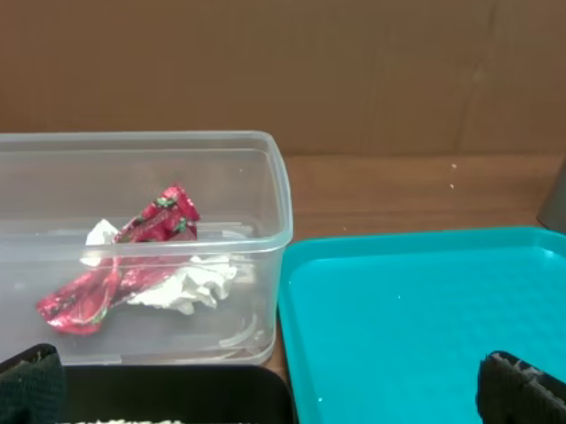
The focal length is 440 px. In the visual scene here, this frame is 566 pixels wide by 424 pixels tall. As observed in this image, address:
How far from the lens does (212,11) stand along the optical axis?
52.7 centimetres

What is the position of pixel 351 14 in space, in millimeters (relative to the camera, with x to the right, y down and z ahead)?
(83, -243, 536)

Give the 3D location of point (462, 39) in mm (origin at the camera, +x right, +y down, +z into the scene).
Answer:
(230, -221, 561)

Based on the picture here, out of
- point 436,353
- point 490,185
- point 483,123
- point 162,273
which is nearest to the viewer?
point 162,273

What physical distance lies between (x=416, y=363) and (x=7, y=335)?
27.8cm

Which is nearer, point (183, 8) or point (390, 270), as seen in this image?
point (390, 270)

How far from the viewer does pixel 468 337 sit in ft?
1.071

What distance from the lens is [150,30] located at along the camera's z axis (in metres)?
0.535

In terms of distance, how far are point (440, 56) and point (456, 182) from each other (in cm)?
16.5

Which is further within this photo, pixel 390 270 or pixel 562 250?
pixel 562 250

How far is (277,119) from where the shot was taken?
60.0 centimetres

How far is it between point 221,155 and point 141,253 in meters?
0.178

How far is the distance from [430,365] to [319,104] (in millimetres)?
388

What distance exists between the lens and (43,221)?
41.6 centimetres

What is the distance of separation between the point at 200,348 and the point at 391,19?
1.500 feet

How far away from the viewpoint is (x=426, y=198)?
0.525m

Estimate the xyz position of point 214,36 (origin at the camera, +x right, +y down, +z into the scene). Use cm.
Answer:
(-8.6, -21.9, 54.2)

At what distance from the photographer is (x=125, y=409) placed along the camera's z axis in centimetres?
25.0

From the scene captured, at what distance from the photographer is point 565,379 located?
0.296 m

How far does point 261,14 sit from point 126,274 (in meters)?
0.397

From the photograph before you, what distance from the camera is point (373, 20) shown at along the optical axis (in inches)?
21.34

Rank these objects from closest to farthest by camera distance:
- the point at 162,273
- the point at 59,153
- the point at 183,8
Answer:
1. the point at 162,273
2. the point at 59,153
3. the point at 183,8

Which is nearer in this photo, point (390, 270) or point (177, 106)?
point (390, 270)
